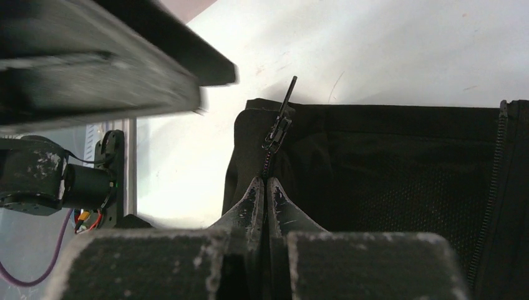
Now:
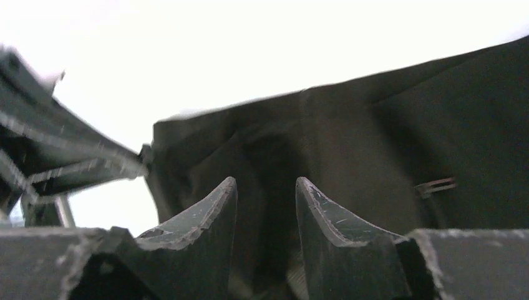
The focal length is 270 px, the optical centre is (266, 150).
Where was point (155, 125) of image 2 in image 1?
[250, 100]
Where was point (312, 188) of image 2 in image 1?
on the gripper
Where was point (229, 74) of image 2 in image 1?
[354, 66]
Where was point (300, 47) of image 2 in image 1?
[467, 51]
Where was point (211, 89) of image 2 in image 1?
[326, 79]
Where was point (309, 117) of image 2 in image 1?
[460, 143]
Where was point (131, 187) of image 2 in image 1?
[203, 162]
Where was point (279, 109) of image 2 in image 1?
[414, 122]
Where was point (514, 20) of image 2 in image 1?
out of view
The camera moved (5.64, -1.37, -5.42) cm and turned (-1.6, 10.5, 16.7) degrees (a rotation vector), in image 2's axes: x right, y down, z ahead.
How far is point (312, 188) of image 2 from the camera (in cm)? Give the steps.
Same point in image 1: it moves with the camera, so can't triangulate
Estimated depth ≈ 12.0 cm
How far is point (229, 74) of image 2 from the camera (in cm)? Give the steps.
Same point in image 1: (354, 66)
Lens distortion: small
With the camera's turn undone = (354, 66) rotated by (1.6, -10.5, -16.7) degrees = (275, 46)
Parallax in x = 275 - 229 = 46 px
Pixels from centre = 275 - 266 = 9 px
Depth = (focal length × move right - pixels from centre × move ahead) / parallax = (270 × 5.64 - 9 × (-5.42)) / 46 = (1522.8 - (-48.78)) / 46 = 1571.58 / 46 = 34.2 cm
